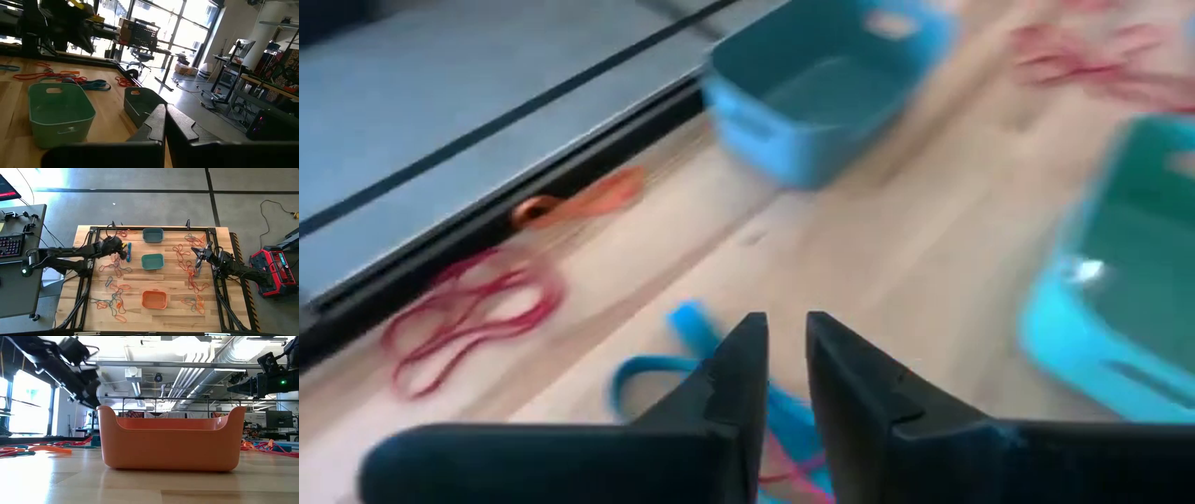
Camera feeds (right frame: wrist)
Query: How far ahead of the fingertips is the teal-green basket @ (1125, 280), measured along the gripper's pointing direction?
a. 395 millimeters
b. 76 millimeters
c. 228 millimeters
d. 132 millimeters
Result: d. 132 millimeters
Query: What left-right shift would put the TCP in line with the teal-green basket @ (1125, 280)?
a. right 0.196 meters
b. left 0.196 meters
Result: a. right 0.196 meters
